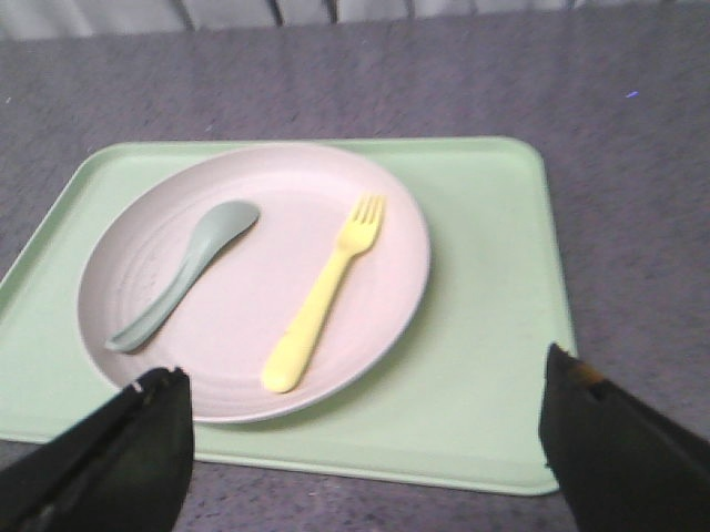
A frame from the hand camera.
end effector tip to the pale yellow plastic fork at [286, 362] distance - 20.7 centimetres.
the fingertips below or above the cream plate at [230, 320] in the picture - Below.
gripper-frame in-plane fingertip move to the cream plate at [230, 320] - Left by 8.3 centimetres / down by 9.4 centimetres.
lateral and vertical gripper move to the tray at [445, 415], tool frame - Right by 4.7 centimetres / down by 11.5 centimetres.
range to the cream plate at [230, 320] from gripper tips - 25.0 centimetres.
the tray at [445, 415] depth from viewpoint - 29.6 centimetres.
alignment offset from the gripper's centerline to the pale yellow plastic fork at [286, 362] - Left by 4.2 centimetres / down by 10.0 centimetres.
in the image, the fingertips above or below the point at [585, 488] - Above.
